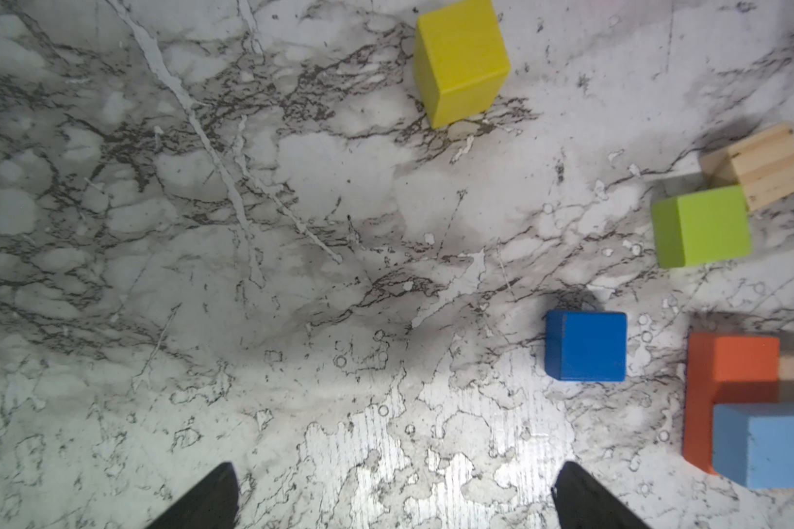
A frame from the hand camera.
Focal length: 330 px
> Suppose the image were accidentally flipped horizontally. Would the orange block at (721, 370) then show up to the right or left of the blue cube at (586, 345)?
left
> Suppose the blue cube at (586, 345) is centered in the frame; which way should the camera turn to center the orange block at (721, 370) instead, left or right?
right
